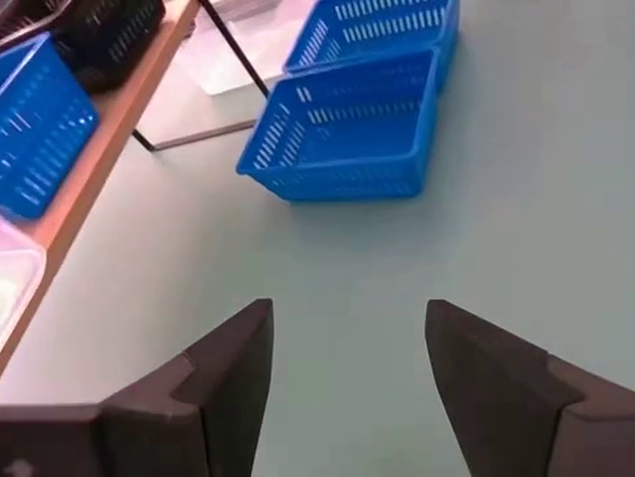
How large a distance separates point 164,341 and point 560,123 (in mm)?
358

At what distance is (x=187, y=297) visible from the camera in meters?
0.384

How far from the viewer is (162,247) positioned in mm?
437

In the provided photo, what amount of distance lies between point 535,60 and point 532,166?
0.362ft

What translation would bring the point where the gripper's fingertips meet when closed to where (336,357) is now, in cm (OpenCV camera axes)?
(0.4, 6.1, 18.4)

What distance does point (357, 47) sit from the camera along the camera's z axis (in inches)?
18.22

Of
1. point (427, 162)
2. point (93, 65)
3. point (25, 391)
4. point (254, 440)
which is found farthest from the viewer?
point (25, 391)

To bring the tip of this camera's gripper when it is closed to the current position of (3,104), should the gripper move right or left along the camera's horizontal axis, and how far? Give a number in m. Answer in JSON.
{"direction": "left", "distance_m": 0.181}

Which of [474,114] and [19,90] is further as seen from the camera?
[474,114]

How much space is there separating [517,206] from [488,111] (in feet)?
0.313

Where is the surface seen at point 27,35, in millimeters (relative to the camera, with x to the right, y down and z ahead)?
(-187, -131, 272)

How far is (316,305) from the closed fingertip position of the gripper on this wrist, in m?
0.214

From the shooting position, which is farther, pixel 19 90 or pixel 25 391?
pixel 25 391

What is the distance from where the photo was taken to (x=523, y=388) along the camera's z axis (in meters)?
0.065

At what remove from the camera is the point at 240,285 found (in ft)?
1.195

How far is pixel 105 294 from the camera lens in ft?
1.430

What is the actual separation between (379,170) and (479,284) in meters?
0.103

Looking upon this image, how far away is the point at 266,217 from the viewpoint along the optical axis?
39.2 centimetres

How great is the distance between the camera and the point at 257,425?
0.289 feet

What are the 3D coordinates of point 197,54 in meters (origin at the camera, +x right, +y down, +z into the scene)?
(-0.143, -0.219, 0.510)

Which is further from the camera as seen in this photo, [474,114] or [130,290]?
[130,290]

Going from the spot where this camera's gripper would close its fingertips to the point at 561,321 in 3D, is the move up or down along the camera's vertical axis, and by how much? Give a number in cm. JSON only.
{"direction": "down", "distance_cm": 2.7}

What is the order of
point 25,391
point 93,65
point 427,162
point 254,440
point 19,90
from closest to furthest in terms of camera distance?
point 254,440 < point 19,90 < point 93,65 < point 427,162 < point 25,391

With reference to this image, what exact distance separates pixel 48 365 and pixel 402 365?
0.356 m

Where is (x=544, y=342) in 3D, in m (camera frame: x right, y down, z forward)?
(0.129, 0.059, 0.244)

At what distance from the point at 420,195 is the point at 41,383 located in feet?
1.294

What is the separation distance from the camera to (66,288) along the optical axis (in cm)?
47.2
